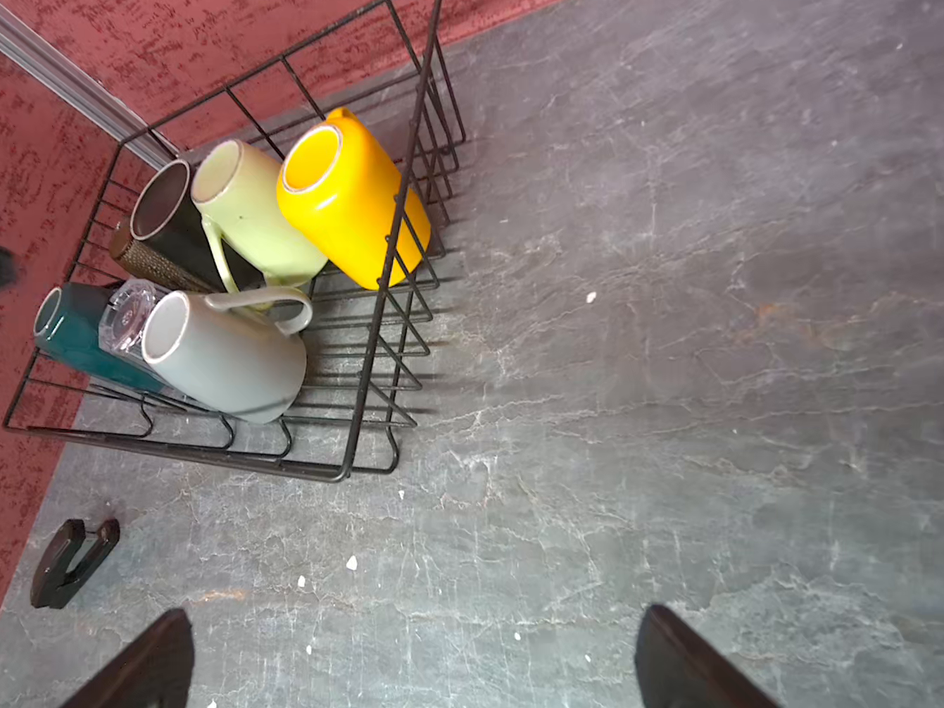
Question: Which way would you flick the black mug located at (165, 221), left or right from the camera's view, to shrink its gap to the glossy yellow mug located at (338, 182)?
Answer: Right

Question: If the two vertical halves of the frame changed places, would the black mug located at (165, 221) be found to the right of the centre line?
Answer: Yes

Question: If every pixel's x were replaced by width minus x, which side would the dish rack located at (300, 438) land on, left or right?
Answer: Right

